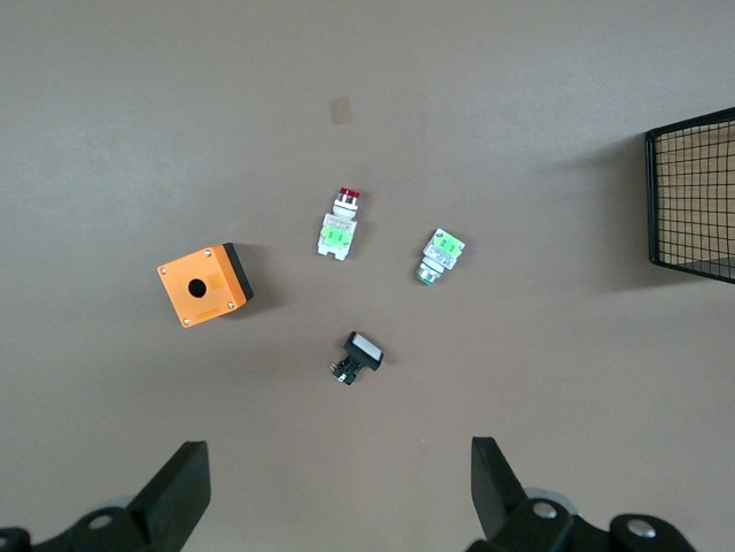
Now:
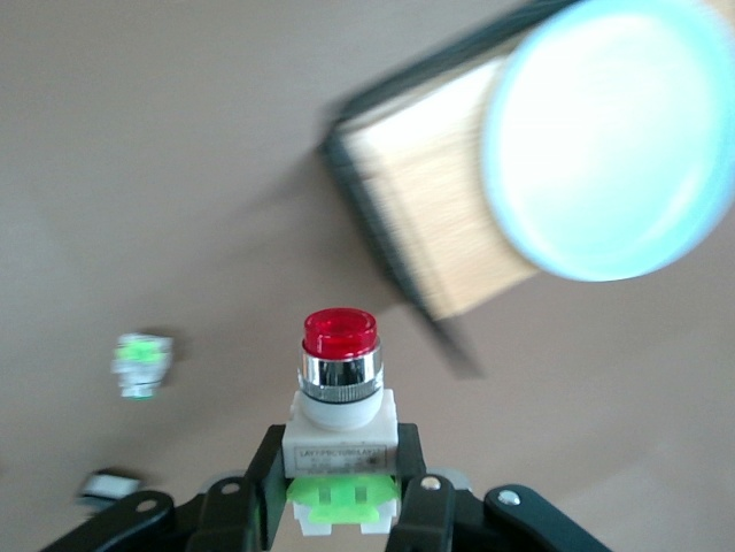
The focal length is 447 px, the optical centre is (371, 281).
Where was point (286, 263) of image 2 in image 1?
[579, 218]
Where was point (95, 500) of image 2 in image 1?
[356, 351]
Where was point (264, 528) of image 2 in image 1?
on the gripper
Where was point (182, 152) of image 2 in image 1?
[541, 101]
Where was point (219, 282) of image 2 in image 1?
[521, 213]
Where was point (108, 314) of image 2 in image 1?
[425, 207]
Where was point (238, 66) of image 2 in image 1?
[614, 48]
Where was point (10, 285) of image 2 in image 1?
[368, 158]
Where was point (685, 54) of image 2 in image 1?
out of view
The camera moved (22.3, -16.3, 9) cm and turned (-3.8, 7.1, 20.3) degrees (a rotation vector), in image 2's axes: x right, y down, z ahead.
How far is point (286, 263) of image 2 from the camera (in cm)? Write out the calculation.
In image 1: (579, 218)
Lens distortion: small
With the camera's turn undone = (579, 218) rotated by (3.8, -7.1, -20.3) degrees = (481, 134)
Shift in x = 481 - 286 = 195 px
Pixels from centre = 481 - 371 = 110 px
Depth = (focal length * move right - pixels from centre * move ahead) / shift = (447 * 22.3 - 110 * 9) / 195 = (9968.1 - 990) / 195 = 8978.1 / 195 = 46.0 cm
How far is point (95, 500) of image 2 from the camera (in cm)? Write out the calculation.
In image 1: (356, 351)
Lens distortion: small
With the camera's turn undone = (356, 351) rotated by (3.8, -7.1, -20.3) degrees = (322, 333)
Shift in x = 322 - 95 = 227 px
Pixels from centre = 322 - 371 = -49 px
Depth = (focal length * move right - pixels from centre * move ahead) / shift = (447 * 22.3 - (-49) * 9) / 227 = (9968.1 - (-441)) / 227 = 10409.1 / 227 = 45.9 cm
